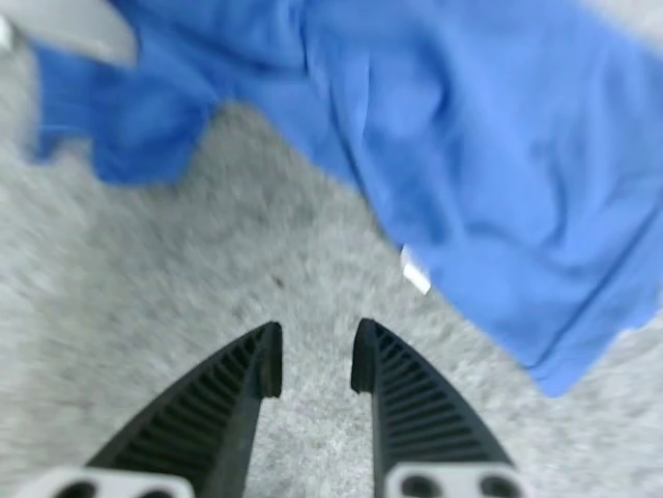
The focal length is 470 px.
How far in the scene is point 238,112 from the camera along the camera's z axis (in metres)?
0.226

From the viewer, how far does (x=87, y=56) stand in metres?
0.222

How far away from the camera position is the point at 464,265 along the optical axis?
0.211 metres

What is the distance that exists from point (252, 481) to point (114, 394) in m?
0.068

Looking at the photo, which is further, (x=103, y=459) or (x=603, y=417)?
(x=603, y=417)

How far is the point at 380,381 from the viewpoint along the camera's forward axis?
0.102m

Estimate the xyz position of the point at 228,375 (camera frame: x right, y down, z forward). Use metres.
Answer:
(-0.024, 0.027, 0.102)

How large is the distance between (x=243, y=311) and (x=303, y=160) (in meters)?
0.076

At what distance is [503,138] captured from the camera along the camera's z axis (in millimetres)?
224

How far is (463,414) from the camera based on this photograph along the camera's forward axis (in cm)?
9.1

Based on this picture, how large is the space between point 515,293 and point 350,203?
0.085 metres

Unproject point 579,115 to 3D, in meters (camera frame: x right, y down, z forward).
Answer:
(0.118, -0.066, 0.231)

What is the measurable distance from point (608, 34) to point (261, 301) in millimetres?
222

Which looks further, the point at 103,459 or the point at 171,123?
the point at 171,123

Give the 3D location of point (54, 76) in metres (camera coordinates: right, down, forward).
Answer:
(-0.136, -0.083, 0.224)

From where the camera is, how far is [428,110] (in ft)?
0.743

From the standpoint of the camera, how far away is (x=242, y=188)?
21.9 cm

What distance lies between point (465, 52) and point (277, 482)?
0.716 feet

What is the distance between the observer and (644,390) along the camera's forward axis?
0.681 feet

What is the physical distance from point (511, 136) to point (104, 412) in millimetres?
220

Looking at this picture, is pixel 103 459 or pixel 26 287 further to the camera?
pixel 26 287
